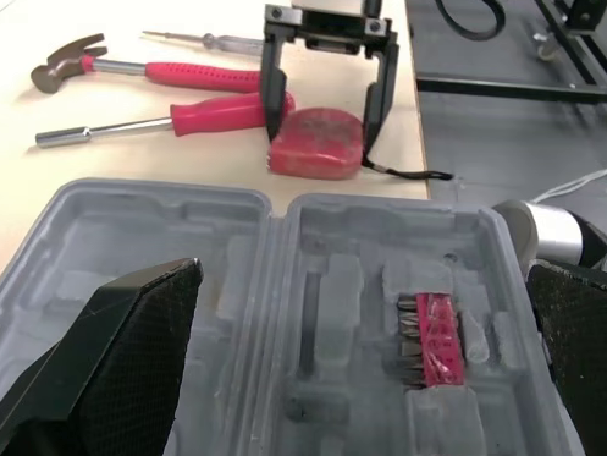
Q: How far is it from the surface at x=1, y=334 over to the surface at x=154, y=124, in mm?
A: Somewhere around 172 mm.
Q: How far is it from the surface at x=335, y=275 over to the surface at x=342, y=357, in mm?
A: Somewhere around 43 mm.
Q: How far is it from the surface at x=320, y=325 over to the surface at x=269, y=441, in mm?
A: Somewhere around 57 mm.
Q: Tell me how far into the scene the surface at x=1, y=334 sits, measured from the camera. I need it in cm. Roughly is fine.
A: 21 cm or so.
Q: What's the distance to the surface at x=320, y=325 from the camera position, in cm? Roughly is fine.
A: That's 22 cm.
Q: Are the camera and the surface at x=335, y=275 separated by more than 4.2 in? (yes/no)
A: yes
